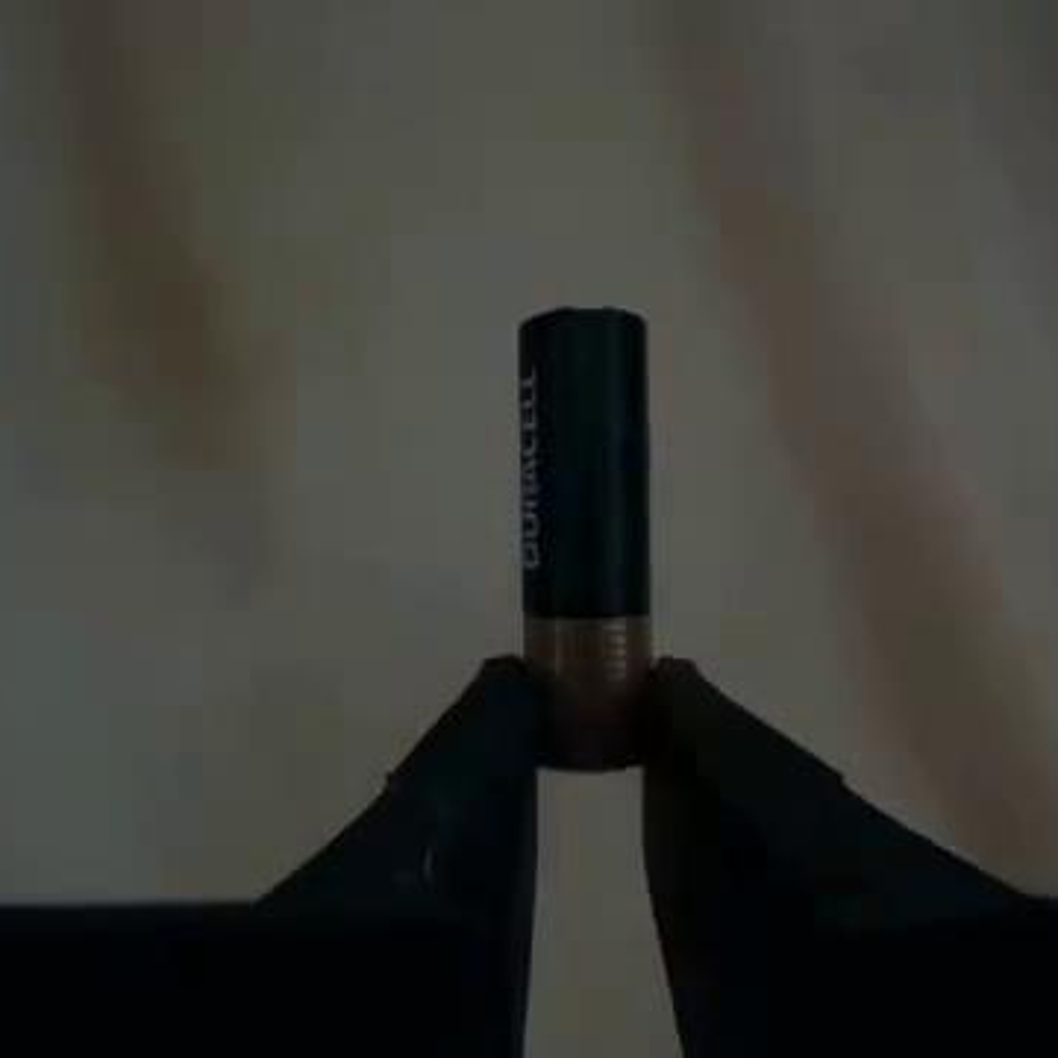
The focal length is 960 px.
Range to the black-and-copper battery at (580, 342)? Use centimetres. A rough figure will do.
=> 11 cm
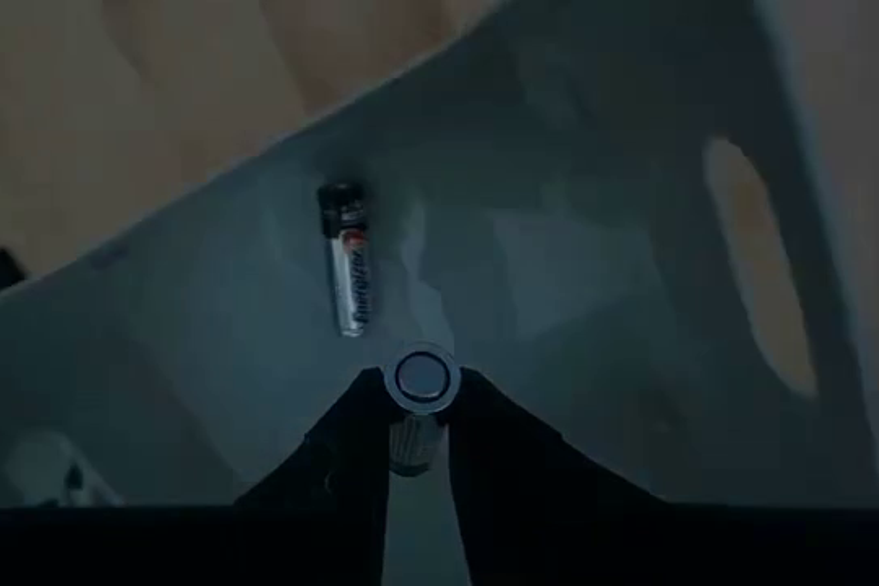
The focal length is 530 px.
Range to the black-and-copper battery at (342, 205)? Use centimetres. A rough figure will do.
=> 16 cm
